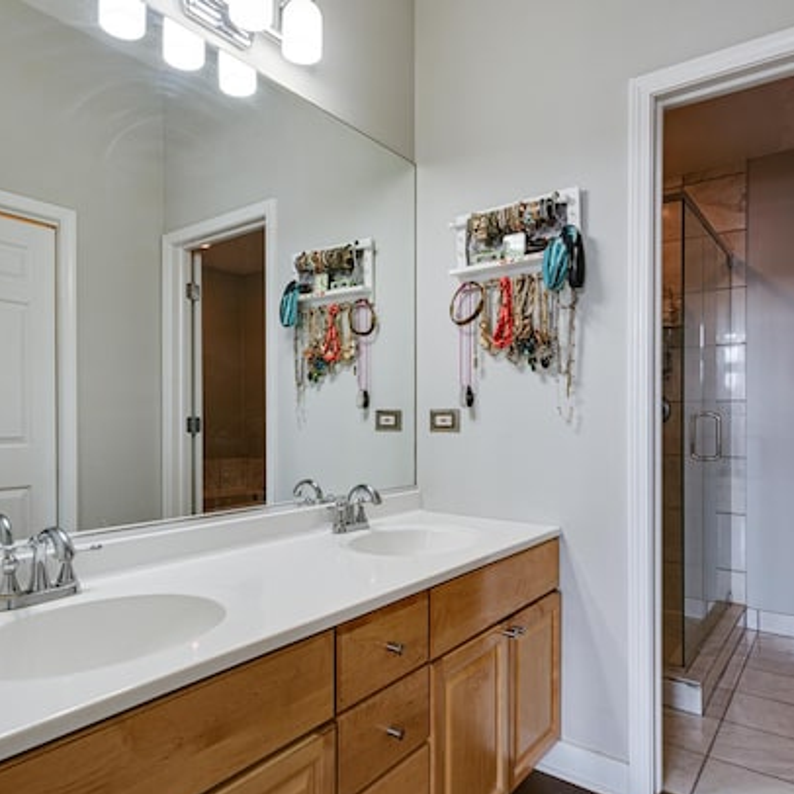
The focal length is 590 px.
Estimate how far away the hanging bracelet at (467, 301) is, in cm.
204.9
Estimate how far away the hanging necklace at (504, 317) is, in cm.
193.6
